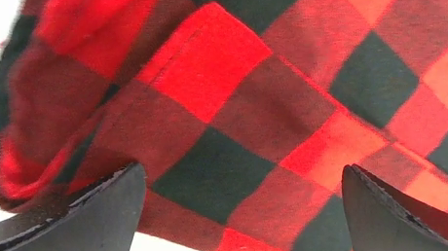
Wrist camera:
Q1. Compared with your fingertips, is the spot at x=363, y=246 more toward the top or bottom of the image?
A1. The spot at x=363, y=246 is nearer the bottom of the image than the fingertips.

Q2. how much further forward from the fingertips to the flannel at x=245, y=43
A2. Something like 2.8 cm.

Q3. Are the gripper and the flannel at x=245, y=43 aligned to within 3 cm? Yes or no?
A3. no

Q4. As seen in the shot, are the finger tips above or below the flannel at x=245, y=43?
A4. The finger tips appear below the flannel at x=245, y=43 in the shot.

